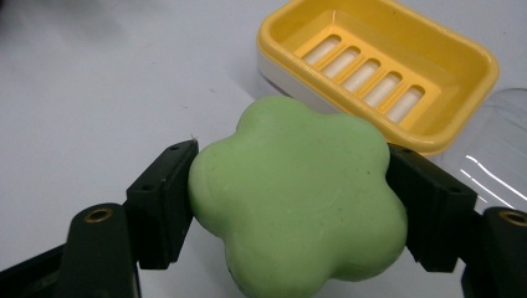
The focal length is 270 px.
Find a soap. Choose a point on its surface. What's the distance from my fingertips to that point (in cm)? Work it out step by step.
Where the fingertips would meet: at (284, 164), depth ≈ 11.2 cm
Soap: at (293, 198), depth ≈ 6.9 cm
Ahead = object depth - fingertip depth = 6.9 - 11.2 = -4.3 cm
Right of the fingertips ≈ -0.1 cm
Down from the fingertips ≈ 0.6 cm
Total distance = √(ahead² + right² + down²) = √((-4.3)² + (-0.1)² + 0.6²) = 4.3 cm
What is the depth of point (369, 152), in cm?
7.9
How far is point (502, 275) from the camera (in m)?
0.05
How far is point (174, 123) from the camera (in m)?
0.18
